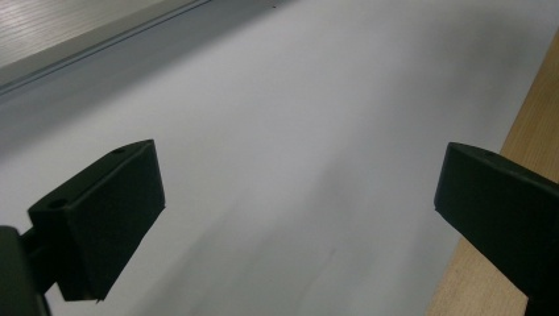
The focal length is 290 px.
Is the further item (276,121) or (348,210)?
(276,121)

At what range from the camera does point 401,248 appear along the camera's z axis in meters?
0.14

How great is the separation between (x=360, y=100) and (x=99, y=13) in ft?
0.60

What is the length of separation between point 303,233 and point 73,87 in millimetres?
159

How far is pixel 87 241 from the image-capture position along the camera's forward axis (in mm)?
61

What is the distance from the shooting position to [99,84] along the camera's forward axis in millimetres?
172

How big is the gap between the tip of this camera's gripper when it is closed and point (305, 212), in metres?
0.04

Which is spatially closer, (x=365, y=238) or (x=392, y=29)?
(x=365, y=238)

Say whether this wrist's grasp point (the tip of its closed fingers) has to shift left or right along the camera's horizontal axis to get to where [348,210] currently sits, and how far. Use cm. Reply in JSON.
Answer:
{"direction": "right", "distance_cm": 2.5}

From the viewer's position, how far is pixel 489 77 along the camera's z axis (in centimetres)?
22.1

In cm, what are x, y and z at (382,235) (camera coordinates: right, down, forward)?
(5.1, 3.8, 13.8)

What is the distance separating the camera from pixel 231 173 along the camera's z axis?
0.486 feet

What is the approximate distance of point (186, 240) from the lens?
126 mm

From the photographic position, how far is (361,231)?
0.452 ft

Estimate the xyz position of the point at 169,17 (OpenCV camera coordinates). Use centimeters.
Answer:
(-8.2, -10.6, 21.4)

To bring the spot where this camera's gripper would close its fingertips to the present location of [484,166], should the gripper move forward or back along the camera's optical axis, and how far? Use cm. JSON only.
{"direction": "back", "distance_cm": 4.1}

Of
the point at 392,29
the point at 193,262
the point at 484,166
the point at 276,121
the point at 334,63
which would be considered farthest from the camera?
the point at 392,29

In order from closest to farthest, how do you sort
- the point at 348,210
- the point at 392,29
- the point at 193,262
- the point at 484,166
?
the point at 484,166 → the point at 193,262 → the point at 348,210 → the point at 392,29

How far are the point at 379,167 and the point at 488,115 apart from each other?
103mm

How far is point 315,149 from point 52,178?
13.3cm

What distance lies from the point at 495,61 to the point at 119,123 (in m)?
0.28

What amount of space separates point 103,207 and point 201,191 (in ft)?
0.24

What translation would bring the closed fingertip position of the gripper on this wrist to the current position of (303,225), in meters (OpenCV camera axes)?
(0.002, 0.026, 0.024)

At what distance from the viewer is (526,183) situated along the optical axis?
0.202 ft

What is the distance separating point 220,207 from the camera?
0.14 metres

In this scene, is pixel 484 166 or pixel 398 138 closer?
pixel 484 166

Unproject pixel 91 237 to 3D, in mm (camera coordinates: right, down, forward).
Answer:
(-41, 18, 62)
